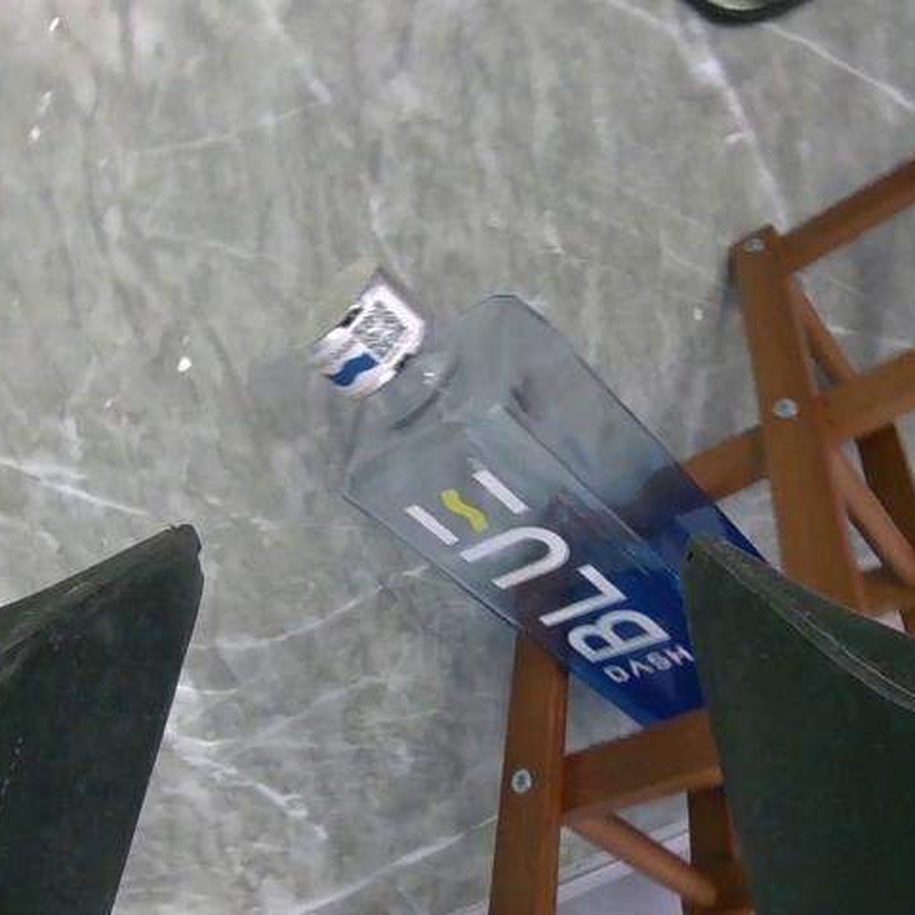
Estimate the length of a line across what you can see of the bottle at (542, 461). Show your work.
Actual size ≈ 7.2 cm
Opposite edges: (454, 577), (602, 383)
Size in the image = sqrt((602 - 454)^2 + (577 - 383)^2) = 244 px
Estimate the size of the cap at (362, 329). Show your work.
Actual size ≈ 3.0 cm
Opposite edges: (324, 374), (401, 286)
Size in the image = sqrt((401 - 324)^2 + (374 - 286)^2) = 117 px
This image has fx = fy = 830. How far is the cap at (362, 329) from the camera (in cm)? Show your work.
Depth = focal length * actual size / size in the image = 830 * 3.0 / 117 = 21.3 cm
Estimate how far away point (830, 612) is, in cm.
10.4
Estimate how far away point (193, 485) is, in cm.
28.2
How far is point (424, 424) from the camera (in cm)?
21.8
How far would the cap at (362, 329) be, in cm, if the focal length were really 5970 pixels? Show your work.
Depth = focal length * actual size / size in the image = 5970 * 3.0 / 117 = 153.1 cm
